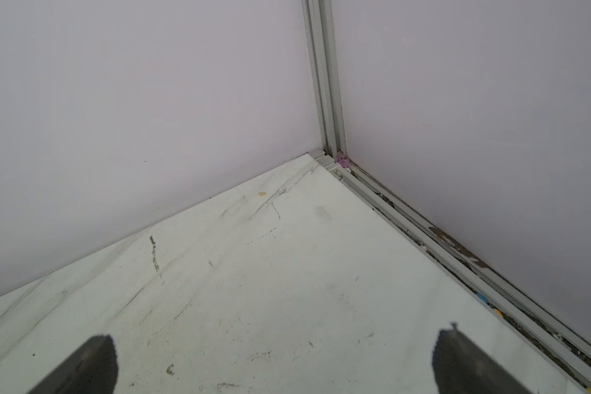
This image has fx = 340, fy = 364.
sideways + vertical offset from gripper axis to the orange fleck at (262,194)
left: 0.7 cm, down: 19.0 cm

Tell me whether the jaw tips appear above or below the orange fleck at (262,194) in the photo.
below

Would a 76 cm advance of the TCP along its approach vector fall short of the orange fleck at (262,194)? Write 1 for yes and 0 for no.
0

